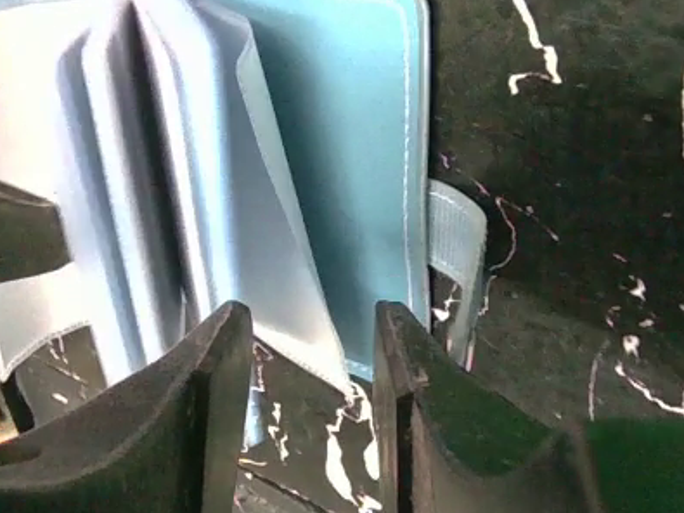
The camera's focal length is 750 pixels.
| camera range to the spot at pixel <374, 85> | 15.3 cm. |
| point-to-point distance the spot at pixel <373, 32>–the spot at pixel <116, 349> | 9.3 cm. |
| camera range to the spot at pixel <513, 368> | 17.4 cm. |
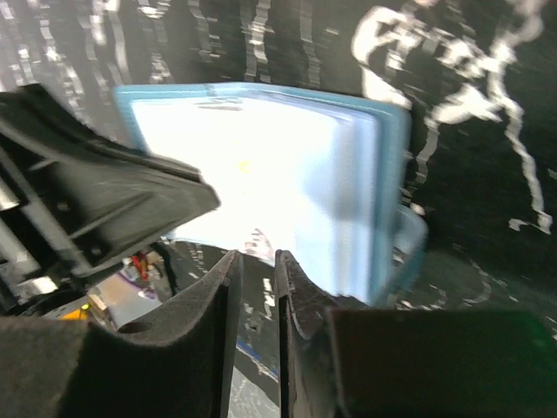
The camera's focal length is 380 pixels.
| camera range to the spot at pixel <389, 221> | 15.6 cm. |
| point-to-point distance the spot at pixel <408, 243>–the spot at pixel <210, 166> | 11.3 cm. |
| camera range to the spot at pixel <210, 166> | 21.1 cm. |
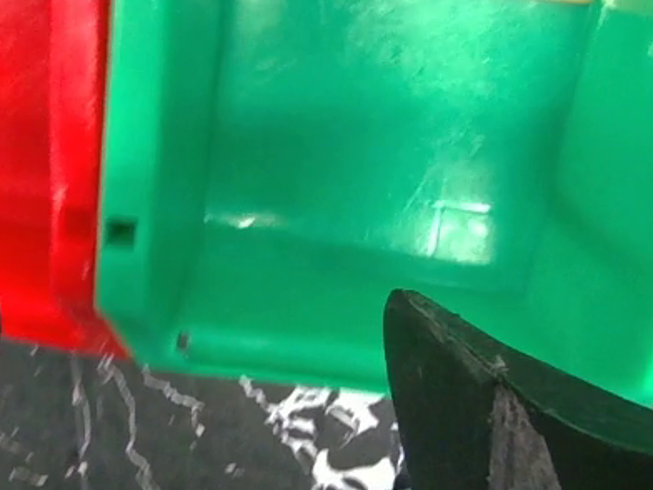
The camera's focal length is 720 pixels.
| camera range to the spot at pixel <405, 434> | 13.9 cm. |
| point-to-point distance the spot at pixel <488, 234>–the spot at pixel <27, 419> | 16.9 cm. |
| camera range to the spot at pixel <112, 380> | 24.2 cm. |
